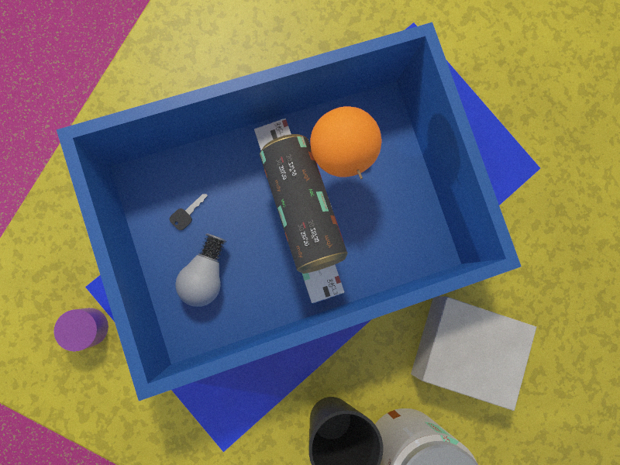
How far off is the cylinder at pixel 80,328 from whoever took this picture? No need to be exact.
21 inches.

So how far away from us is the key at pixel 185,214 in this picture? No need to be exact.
23 inches.

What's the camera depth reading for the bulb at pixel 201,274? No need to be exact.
22 inches.

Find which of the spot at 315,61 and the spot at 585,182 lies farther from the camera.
The spot at 585,182.

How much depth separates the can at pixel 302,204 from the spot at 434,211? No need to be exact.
5 inches.

